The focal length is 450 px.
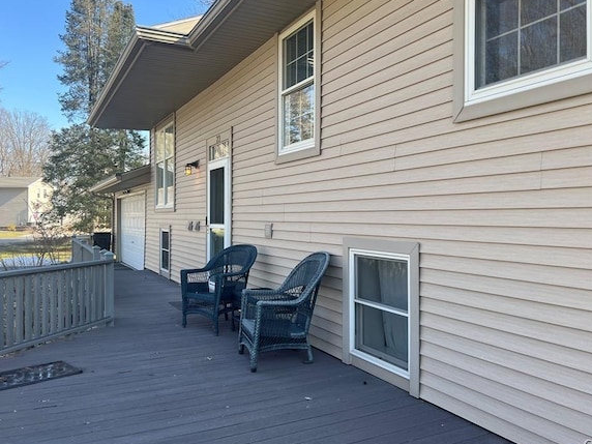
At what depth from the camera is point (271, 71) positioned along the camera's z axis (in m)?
5.43

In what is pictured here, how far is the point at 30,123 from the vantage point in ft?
108

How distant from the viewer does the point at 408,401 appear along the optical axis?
3195 mm

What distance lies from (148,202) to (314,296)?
332 inches

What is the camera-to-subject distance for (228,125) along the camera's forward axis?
6757 mm

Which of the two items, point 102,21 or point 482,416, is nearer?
point 482,416

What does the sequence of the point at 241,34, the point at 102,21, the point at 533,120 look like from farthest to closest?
1. the point at 102,21
2. the point at 241,34
3. the point at 533,120

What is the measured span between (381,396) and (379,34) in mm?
2782

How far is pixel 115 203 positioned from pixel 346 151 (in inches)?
514

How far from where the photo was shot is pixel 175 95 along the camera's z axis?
8215mm

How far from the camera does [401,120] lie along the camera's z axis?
133 inches

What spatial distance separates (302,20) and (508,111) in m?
2.92

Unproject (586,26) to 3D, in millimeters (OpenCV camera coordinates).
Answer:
(1431, -964, 2213)

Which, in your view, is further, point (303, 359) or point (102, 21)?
point (102, 21)

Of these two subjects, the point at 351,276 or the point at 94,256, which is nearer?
the point at 351,276

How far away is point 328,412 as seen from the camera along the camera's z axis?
3.02 metres

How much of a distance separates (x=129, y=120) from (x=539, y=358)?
32.0 feet

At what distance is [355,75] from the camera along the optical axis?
3906mm

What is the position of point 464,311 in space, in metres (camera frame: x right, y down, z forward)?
(1.06, 0.56, 2.87)

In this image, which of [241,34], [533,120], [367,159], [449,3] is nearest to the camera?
[533,120]

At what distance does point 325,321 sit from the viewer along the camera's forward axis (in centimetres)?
438

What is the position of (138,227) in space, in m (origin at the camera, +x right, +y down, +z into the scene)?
(-4.35, 0.14, 12.56)

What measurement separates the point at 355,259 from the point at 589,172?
6.71ft
